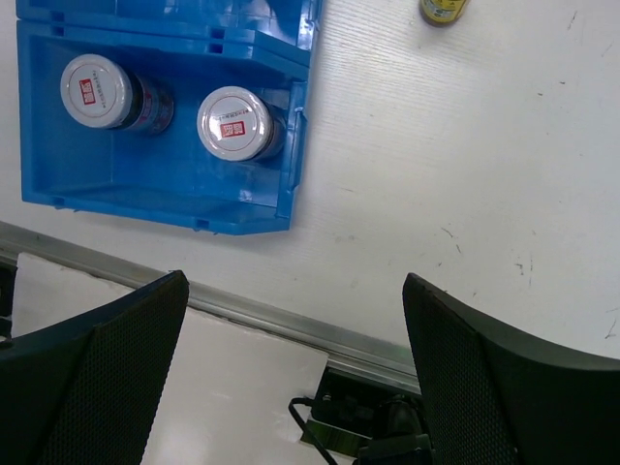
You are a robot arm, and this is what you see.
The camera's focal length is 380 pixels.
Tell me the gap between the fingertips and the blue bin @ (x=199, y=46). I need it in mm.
237 millimetres
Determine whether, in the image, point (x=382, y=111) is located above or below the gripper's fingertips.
above
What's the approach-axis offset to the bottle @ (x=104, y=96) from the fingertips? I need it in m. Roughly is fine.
0.22 metres
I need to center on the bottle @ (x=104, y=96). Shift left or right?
left
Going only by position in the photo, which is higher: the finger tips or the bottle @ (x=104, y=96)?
the bottle @ (x=104, y=96)
